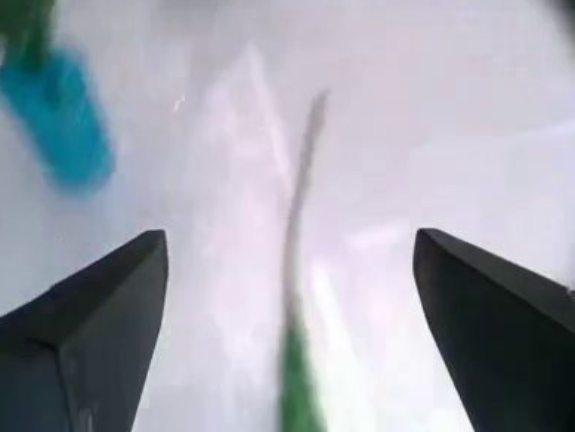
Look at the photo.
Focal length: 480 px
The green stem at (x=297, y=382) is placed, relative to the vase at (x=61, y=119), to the right in this shot.
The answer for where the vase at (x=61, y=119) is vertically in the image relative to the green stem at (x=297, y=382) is up.
